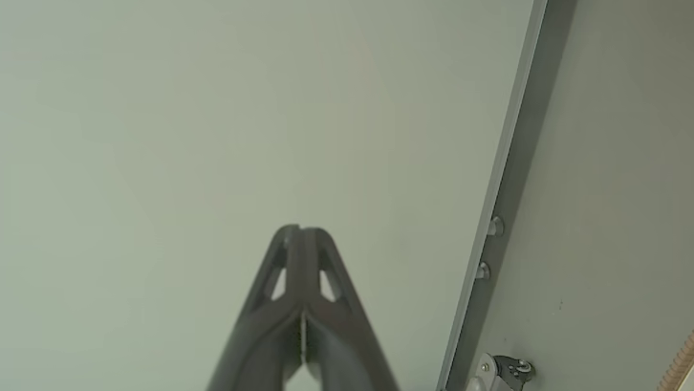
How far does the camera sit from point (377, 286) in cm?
88.2

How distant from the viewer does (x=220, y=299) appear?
2.694ft

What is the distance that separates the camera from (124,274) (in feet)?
2.481

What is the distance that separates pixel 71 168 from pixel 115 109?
0.368 feet

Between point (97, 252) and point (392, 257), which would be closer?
point (97, 252)

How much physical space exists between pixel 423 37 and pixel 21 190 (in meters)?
0.616

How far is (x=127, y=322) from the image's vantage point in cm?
79.7

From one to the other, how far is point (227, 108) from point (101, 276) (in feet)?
1.157

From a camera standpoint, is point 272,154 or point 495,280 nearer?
point 272,154

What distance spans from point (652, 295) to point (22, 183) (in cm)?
83.9

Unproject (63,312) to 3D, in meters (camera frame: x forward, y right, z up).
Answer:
(0.757, -0.485, -0.198)

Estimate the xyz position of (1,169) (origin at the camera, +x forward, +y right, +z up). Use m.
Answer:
(0.634, -0.493, 0.040)

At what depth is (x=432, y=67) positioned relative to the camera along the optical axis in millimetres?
715

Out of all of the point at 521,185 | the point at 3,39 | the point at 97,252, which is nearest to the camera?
the point at 3,39

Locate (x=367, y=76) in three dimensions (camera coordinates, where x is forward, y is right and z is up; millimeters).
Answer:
(704, 27, 166)

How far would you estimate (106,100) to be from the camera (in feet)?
2.106

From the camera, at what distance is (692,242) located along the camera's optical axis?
539mm

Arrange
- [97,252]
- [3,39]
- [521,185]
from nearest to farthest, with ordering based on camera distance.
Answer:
[3,39] → [97,252] → [521,185]

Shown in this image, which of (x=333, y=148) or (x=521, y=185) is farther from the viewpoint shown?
(x=521, y=185)

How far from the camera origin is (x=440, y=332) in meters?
0.970

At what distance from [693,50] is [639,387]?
0.386 metres

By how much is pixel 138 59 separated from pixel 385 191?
1.372ft

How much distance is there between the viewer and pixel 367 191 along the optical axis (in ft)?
2.587
